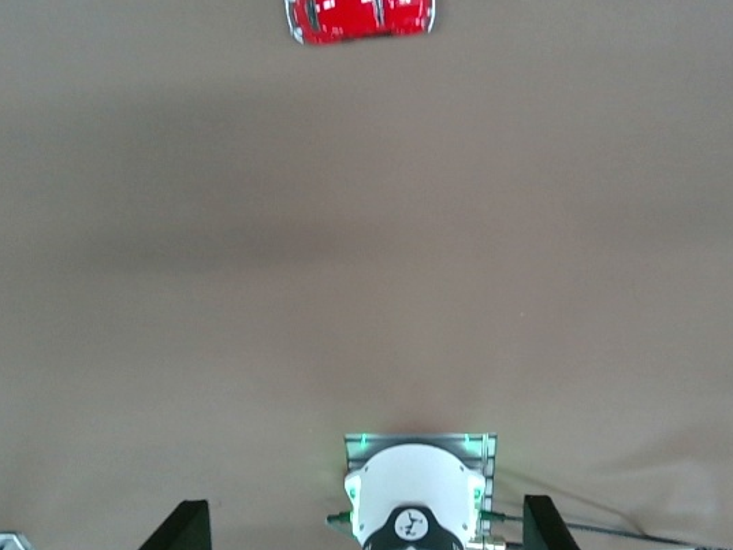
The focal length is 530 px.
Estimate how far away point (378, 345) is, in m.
0.600
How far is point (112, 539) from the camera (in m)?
0.814
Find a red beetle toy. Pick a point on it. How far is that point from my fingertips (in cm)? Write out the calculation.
Where the fingertips would meet: at (370, 507), depth ≈ 16.4 cm
Red beetle toy: at (363, 8), depth ≈ 40.7 cm
Ahead = object depth - fingertip depth = 40.7 - 16.4 = 24.3 cm
Right of the fingertips ≈ -2.1 cm
Down from the fingertips ≈ -29.2 cm
Straight-line distance = √(ahead² + right² + down²) = √(24.3² + (-2.1)² + (-29.2)²) = 38.0 cm
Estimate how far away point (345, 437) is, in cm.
68.0
